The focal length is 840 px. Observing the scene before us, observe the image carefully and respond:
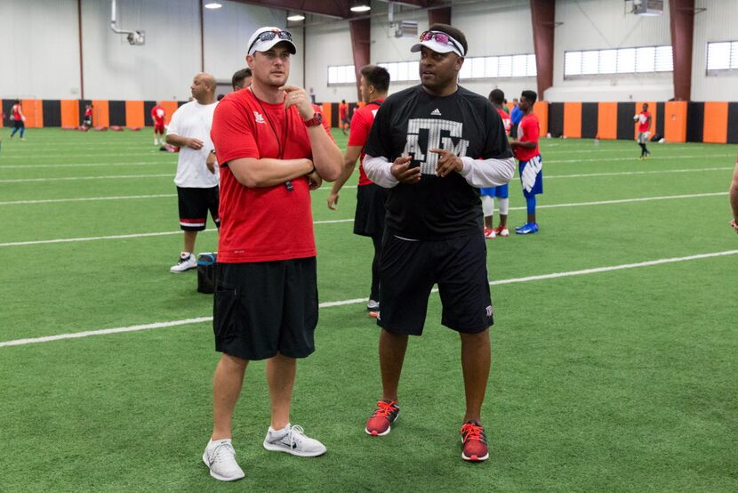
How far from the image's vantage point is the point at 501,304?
7.62 metres

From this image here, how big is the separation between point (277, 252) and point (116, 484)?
134cm

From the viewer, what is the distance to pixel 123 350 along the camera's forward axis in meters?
6.17

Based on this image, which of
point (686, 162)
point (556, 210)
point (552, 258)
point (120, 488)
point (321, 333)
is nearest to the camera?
point (120, 488)

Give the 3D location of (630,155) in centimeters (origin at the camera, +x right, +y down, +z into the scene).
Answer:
(833, -290, 2677)

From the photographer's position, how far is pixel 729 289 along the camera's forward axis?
8.16 metres

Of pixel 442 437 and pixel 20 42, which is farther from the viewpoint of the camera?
pixel 20 42

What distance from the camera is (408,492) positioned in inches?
156

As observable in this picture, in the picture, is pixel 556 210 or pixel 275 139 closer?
pixel 275 139

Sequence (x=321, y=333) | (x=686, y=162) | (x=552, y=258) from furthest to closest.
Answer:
(x=686, y=162)
(x=552, y=258)
(x=321, y=333)

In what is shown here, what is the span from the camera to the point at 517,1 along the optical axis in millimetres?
41531

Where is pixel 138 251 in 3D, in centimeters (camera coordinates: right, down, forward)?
(-280, 6, 1022)

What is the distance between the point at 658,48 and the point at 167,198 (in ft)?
90.5

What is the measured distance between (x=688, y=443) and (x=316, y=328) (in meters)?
3.18

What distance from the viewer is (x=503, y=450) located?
4.46 metres

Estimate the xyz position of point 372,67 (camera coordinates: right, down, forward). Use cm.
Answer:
(3, -144, 678)

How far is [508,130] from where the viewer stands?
1498 centimetres

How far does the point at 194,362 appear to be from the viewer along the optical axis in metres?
5.89

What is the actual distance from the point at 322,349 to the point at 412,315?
188 cm

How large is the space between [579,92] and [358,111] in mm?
34839

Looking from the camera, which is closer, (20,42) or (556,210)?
(556,210)

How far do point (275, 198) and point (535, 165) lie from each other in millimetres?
8360

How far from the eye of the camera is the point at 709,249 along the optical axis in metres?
10.4
